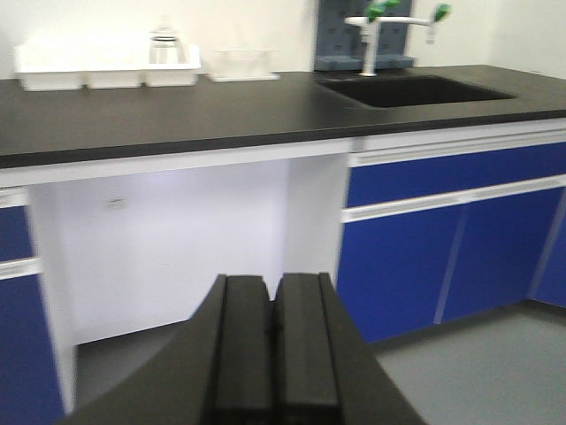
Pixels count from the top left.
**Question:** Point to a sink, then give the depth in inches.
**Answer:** <415, 91>, 62.8 inches

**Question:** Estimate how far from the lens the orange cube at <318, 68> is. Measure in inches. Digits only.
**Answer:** not visible

